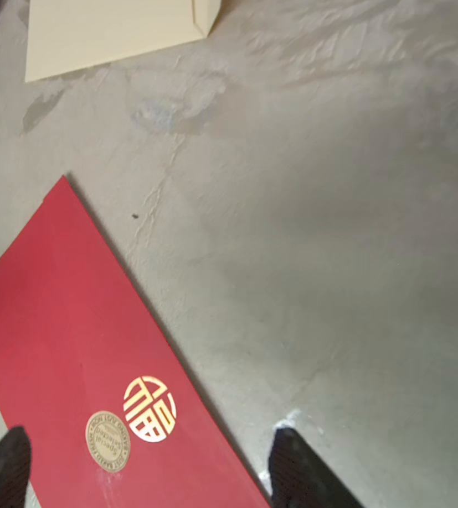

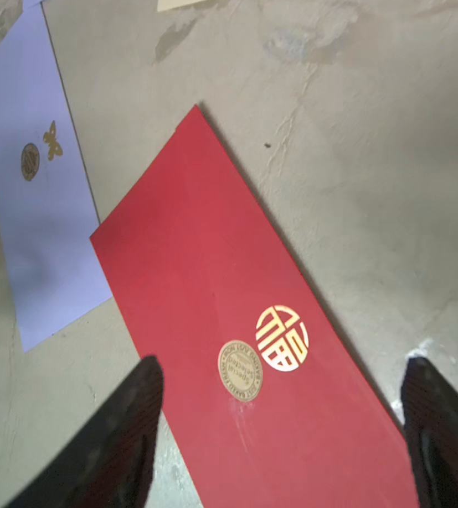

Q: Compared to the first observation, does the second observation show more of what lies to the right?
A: no
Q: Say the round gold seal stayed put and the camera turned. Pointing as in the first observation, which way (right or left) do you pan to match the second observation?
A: left
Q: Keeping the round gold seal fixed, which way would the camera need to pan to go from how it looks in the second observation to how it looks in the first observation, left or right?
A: right
